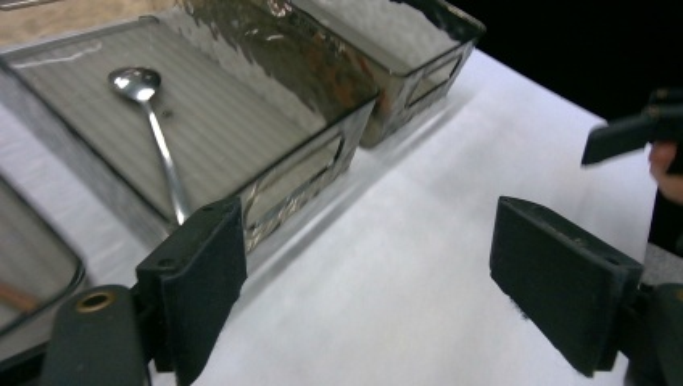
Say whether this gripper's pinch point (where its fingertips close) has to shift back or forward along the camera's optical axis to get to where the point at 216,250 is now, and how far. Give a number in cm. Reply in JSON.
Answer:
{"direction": "back", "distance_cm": 3.4}

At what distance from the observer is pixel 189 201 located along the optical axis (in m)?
0.232

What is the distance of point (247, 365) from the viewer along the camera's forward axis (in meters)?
0.184

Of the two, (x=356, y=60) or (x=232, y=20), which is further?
(x=232, y=20)

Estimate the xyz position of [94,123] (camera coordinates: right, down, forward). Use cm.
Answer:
(-18.0, -5.1, 25.2)

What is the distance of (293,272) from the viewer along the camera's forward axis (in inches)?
8.71

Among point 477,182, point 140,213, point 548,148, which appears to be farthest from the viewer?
point 548,148

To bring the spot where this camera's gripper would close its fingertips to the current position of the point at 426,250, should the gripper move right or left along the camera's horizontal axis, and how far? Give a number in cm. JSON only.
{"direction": "right", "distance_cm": 5.2}

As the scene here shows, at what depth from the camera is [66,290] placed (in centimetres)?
10.3

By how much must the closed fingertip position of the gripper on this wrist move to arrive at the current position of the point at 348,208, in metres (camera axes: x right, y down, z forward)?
(-0.004, 0.004, 0.147)

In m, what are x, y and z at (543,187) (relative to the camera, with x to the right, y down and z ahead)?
(0.190, -0.006, 0.327)

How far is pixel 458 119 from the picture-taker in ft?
1.182

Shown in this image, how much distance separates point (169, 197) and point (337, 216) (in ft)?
0.375

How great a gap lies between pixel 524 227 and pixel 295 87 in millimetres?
230

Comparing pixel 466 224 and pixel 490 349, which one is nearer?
pixel 490 349

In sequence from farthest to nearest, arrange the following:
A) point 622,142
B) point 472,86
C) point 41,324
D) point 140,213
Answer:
point 472,86
point 622,142
point 140,213
point 41,324

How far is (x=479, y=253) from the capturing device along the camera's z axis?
0.866ft

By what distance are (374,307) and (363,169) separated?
115 millimetres

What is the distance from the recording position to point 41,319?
4.04 inches

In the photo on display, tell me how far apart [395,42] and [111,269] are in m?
0.347

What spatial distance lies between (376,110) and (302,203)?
9.4 cm

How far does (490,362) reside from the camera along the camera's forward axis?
21.5 centimetres

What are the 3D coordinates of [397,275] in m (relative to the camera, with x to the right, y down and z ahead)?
(0.038, 0.056, 0.237)

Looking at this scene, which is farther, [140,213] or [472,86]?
[472,86]

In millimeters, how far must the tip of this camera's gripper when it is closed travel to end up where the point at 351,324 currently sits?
120

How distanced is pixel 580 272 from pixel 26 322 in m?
0.154

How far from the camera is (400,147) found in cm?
31.5
